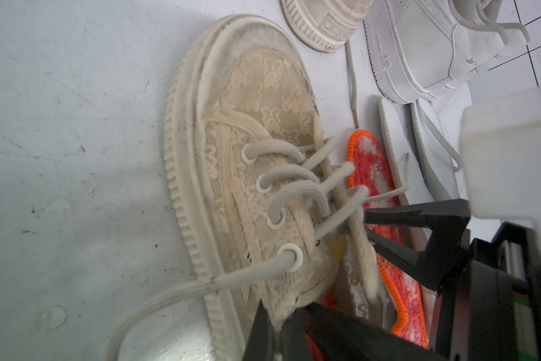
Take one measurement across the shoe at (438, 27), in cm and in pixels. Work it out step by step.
True span ≈ 18.4 cm
Opposite edges: (368, 51), (499, 8)
Apparent span = √((499 − 368)² + (51 − 8)²) = 138 px
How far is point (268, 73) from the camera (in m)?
0.13
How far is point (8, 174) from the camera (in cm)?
9.7
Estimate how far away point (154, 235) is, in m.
0.12
